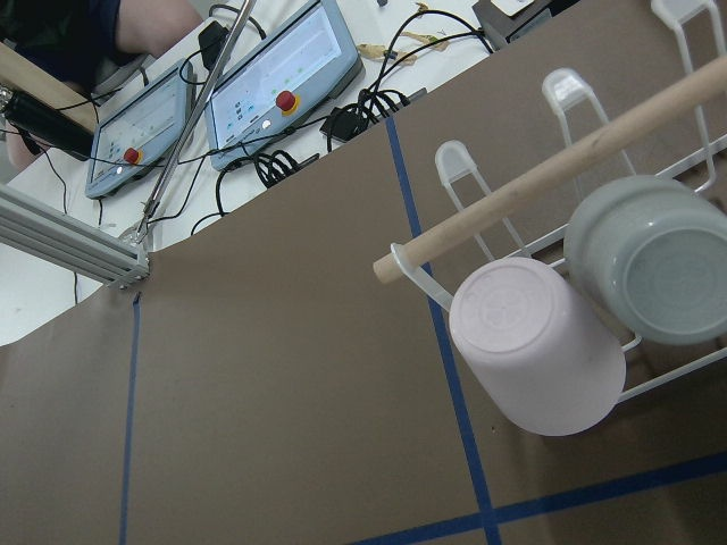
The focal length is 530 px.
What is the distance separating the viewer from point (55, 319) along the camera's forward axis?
0.80 meters

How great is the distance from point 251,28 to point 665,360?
94.1 cm

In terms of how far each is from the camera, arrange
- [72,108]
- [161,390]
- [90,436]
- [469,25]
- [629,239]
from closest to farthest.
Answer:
1. [629,239]
2. [161,390]
3. [90,436]
4. [469,25]
5. [72,108]

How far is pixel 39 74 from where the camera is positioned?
1.18m

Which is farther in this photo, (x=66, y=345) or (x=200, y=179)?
(x=200, y=179)

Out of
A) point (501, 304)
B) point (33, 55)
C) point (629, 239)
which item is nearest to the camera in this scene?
point (629, 239)

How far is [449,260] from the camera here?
1.500 feet

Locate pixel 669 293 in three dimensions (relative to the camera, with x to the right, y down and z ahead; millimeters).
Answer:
(123, 9, 213)

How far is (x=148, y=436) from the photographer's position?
1.914 feet

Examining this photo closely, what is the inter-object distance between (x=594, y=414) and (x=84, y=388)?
65.1 cm

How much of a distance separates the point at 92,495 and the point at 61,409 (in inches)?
6.04

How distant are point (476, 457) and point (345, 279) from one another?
0.21m

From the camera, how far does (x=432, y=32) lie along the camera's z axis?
0.73m

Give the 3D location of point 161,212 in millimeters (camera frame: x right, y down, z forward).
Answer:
(-366, -104, 946)

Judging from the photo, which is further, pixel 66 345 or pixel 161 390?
pixel 66 345

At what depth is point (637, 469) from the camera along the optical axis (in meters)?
0.33

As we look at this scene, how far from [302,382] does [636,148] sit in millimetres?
346

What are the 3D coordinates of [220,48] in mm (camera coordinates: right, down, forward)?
(-281, -435, 1025)

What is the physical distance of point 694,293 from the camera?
0.21 m

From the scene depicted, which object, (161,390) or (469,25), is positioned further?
(469,25)

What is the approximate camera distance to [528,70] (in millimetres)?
488

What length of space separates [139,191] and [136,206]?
0.03m

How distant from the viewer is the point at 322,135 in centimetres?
78.1
